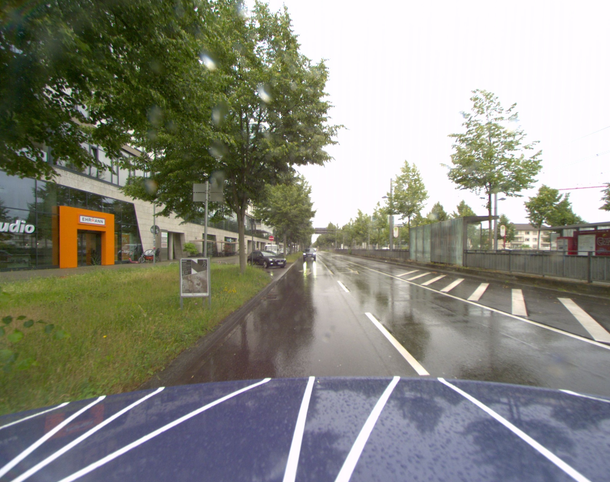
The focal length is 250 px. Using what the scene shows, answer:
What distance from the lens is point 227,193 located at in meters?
12.7

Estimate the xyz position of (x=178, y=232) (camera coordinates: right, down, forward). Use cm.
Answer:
(-1571, -94, 3193)

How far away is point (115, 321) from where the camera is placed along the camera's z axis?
4538mm

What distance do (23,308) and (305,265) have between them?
31350 millimetres

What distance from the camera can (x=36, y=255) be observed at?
50.0 ft

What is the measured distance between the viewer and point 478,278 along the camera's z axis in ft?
36.9

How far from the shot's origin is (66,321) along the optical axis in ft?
16.0

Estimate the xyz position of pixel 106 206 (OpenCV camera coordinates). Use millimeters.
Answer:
(-25189, -4239, 32981)

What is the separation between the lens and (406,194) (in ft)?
64.1

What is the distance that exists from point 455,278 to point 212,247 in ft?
115

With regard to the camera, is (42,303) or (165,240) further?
(165,240)

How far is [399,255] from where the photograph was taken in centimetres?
2263

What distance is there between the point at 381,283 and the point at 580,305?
6355 mm

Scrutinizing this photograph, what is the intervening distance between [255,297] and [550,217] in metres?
24.9

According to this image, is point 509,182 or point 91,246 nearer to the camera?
point 509,182

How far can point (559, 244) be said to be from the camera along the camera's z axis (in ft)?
64.2

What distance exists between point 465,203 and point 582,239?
3551cm

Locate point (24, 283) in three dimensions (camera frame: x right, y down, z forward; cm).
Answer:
(-878, 135, 812)

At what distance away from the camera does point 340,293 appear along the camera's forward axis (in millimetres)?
9149

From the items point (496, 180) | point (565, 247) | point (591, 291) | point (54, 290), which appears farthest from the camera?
point (565, 247)

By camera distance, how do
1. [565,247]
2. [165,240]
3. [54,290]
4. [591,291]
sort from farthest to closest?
[165,240] → [565,247] → [54,290] → [591,291]

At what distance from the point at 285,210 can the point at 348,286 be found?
62.0 ft

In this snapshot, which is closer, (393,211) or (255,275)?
(255,275)
